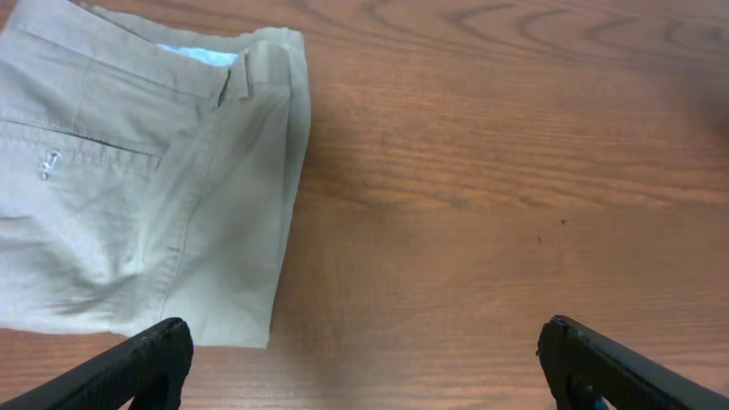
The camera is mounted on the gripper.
> Please report the left/right offset of the khaki-green shorts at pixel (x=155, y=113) from the gripper. In cm, please. No need to be exact. Count right as positive.
-18
> Suppose you drive the end effector forward by 18cm. Would you still come up short of the khaki-green shorts?
Yes.
